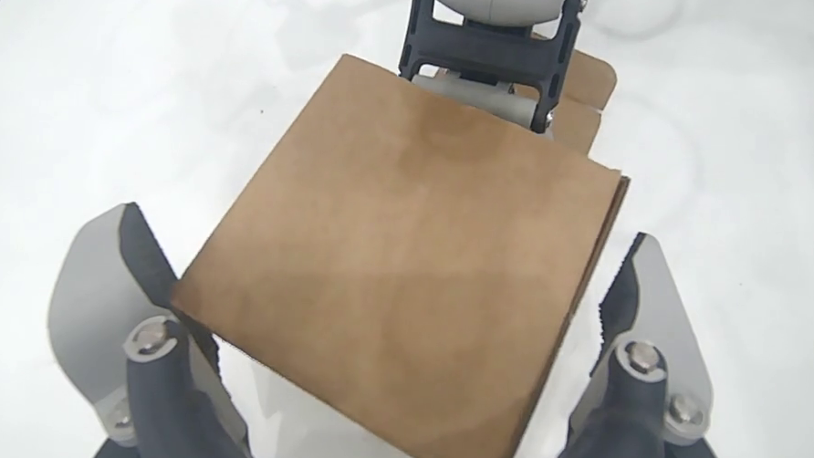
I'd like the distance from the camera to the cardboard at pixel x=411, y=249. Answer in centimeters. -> 9.8 centimeters
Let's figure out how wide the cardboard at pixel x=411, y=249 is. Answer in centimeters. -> 8.2 centimeters
